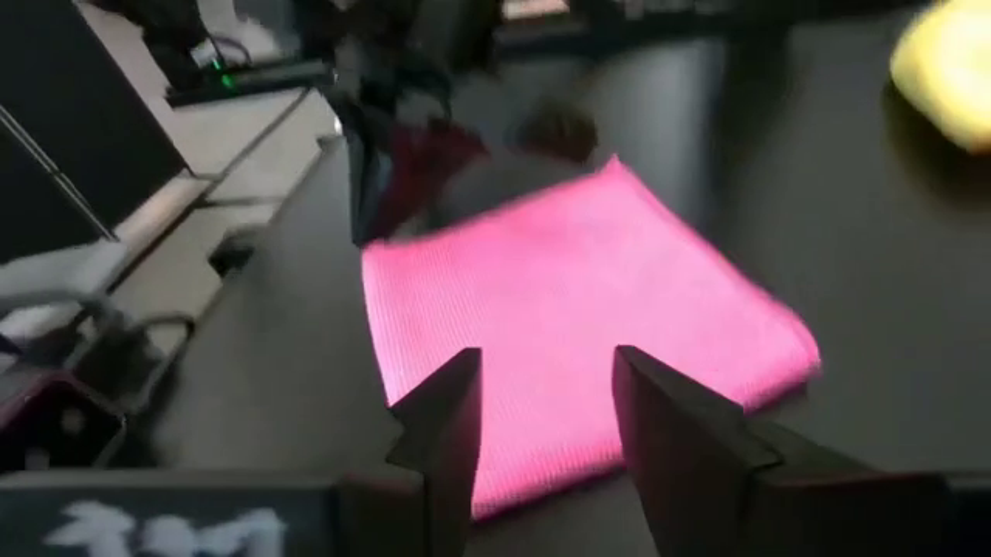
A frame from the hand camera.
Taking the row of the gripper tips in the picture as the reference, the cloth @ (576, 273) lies above it.
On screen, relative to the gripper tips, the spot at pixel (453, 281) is higher.
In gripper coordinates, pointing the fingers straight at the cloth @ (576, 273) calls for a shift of 2.6 centimetres right and 2.7 centimetres down.
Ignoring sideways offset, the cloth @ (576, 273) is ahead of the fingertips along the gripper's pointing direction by 13.4 centimetres.
